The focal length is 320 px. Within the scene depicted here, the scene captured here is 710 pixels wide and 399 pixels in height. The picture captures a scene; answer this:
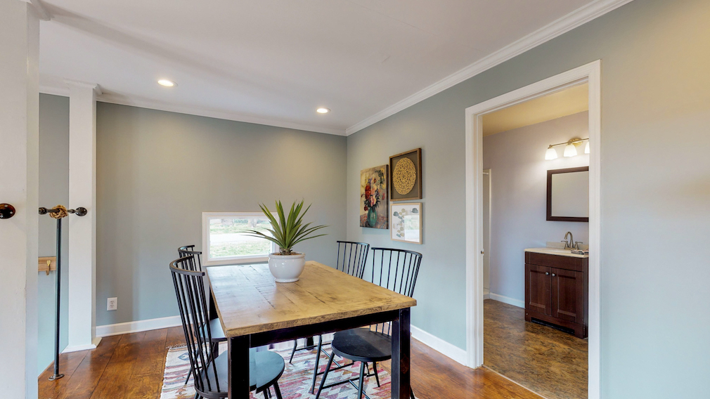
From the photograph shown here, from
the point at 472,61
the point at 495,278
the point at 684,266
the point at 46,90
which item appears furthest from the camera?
the point at 495,278

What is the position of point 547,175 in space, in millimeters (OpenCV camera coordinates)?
(2447, -302, 4093)

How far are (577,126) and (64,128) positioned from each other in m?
5.43

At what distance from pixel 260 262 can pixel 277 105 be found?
190 centimetres

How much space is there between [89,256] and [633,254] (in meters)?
4.11

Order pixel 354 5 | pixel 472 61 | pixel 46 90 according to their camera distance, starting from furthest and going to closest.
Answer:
pixel 46 90
pixel 472 61
pixel 354 5

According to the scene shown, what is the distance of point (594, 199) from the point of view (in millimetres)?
1827

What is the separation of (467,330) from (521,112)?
2542 millimetres

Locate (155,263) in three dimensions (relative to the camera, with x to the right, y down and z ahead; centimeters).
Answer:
(-215, 69, 345)

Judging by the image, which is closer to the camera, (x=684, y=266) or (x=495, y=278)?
(x=684, y=266)

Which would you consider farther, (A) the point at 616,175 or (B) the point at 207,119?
(B) the point at 207,119

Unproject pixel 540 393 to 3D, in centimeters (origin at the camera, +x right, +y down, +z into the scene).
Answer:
(129, 135, 219)

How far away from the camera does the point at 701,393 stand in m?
1.42

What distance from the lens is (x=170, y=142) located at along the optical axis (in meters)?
3.58

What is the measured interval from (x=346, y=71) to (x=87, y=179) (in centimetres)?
258

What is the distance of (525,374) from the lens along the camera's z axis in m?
2.45

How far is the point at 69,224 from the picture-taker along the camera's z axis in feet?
9.62

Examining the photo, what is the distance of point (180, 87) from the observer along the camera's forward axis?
10.1 feet

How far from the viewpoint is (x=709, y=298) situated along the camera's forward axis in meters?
1.42

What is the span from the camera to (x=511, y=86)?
2.34m

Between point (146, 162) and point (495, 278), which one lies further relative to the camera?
point (495, 278)

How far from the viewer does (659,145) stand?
159 centimetres

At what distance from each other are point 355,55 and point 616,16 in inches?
62.0
